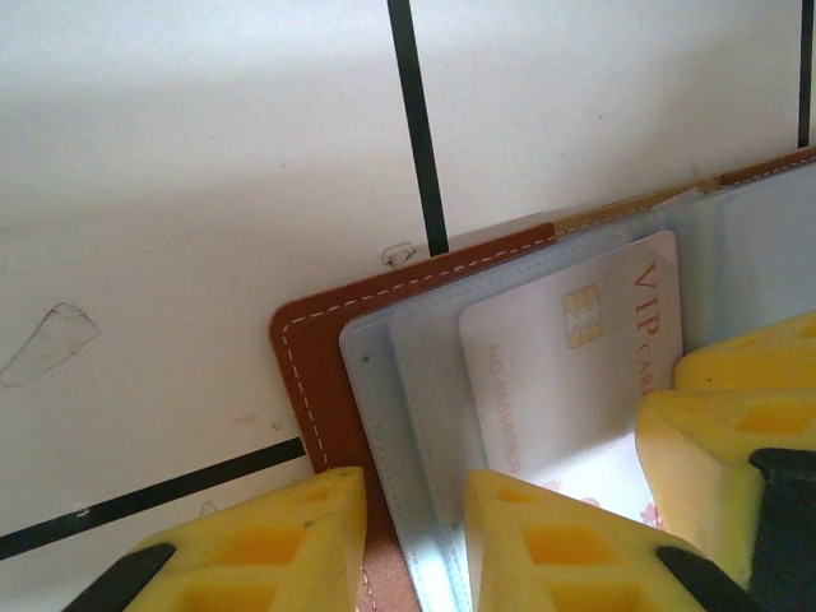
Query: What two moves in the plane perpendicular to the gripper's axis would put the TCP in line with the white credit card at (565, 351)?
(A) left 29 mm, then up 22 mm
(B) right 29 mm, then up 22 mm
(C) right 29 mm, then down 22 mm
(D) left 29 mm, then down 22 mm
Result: (B) right 29 mm, then up 22 mm
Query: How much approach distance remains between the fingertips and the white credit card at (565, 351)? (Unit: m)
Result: 0.015 m.
